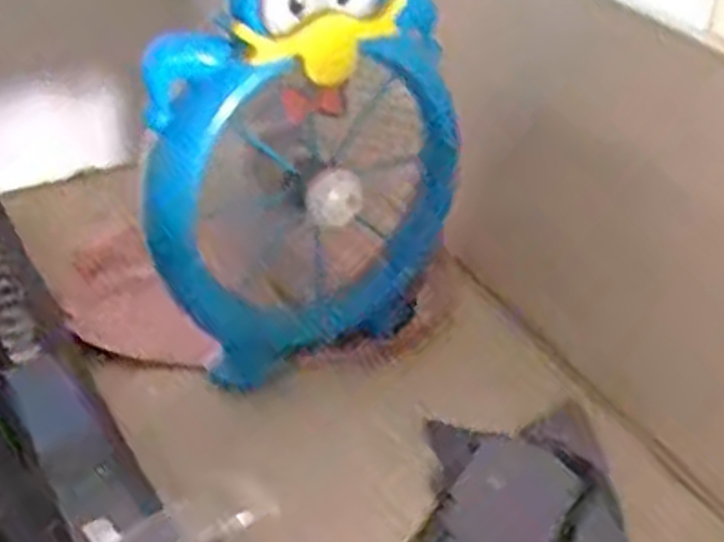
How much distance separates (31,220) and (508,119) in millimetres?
396

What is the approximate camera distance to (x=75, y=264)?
0.837m

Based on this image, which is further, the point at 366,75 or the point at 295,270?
the point at 295,270

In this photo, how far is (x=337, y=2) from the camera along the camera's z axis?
63.8cm

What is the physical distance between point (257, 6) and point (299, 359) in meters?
0.266

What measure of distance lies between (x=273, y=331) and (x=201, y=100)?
0.640 feet

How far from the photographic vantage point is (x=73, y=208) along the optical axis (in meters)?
0.872

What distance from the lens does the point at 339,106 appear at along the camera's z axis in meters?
0.681

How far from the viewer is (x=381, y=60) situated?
0.675m

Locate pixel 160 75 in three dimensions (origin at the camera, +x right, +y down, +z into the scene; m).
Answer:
(-0.115, -0.112, 0.600)

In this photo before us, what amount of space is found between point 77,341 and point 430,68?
31.8 centimetres

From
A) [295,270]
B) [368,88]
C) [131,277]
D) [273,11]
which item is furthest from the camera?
[131,277]

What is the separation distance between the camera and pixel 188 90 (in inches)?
24.61

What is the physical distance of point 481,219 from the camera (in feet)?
2.574

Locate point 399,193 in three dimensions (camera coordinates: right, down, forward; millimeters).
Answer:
(28, -58, 790)

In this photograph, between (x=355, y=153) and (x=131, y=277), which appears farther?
(x=131, y=277)

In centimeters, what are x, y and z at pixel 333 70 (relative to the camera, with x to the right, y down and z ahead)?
(-1.7, -12.3, 64.2)

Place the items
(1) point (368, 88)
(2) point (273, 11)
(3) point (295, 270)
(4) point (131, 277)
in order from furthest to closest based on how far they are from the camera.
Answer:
(4) point (131, 277) → (3) point (295, 270) → (1) point (368, 88) → (2) point (273, 11)

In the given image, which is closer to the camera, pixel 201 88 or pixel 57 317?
pixel 201 88

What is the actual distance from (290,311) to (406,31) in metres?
0.218

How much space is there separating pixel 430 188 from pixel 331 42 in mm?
158

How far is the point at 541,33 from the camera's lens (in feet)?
2.452

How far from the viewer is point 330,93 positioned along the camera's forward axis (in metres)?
0.662
